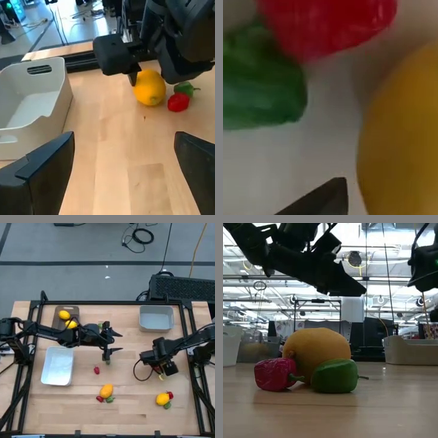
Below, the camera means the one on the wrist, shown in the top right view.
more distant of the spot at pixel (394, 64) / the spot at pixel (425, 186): spot at pixel (394, 64)
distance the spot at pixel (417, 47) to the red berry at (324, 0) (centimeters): 4
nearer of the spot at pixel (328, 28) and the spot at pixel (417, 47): spot at pixel (328, 28)
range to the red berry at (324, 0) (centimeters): 9
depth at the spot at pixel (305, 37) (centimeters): 9
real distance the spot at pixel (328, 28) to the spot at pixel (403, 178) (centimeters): 4
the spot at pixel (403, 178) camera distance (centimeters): 8
